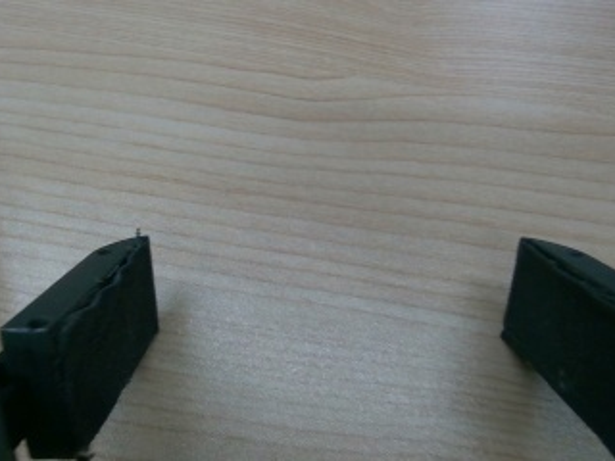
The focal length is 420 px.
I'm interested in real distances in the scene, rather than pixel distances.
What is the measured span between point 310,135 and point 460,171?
0.05 m

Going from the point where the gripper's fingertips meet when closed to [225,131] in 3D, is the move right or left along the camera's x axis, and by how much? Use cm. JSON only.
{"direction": "left", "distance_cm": 3.0}

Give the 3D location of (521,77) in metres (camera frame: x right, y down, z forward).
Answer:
(0.072, -0.051, 0.142)

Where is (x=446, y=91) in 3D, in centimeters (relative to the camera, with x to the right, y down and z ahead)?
(4.6, -4.6, 13.8)

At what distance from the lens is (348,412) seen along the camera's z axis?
0.303 ft

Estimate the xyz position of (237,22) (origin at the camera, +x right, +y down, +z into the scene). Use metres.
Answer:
(-0.026, -0.077, 0.152)

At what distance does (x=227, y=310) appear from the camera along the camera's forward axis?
10.2 cm

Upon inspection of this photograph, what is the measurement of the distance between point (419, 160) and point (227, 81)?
68mm

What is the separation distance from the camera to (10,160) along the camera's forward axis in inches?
4.77

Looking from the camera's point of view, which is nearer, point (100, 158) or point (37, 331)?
point (37, 331)

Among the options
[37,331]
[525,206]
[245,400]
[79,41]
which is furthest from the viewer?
[79,41]

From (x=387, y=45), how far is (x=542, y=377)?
11.5cm

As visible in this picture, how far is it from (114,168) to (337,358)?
83mm

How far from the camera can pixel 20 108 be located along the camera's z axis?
13.1cm

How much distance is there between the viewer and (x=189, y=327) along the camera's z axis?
3.92 inches

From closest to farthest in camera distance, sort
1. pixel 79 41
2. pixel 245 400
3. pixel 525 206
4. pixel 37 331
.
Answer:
pixel 37 331 → pixel 245 400 → pixel 525 206 → pixel 79 41

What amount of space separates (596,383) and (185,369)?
0.08 metres

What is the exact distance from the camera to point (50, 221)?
0.366ft

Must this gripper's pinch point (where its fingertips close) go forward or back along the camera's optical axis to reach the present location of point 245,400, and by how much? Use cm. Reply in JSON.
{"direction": "back", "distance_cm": 2.0}

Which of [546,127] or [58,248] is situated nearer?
[58,248]

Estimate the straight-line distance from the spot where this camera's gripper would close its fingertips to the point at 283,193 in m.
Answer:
0.02

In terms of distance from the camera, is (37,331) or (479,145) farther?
(479,145)

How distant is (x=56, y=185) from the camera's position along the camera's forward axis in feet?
0.38

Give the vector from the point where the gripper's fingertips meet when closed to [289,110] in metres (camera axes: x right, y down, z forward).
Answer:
(-0.011, -0.045, 0.020)

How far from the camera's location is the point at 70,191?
4.58 inches

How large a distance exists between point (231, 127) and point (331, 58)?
45 mm

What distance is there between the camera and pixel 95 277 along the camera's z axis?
6.8 cm
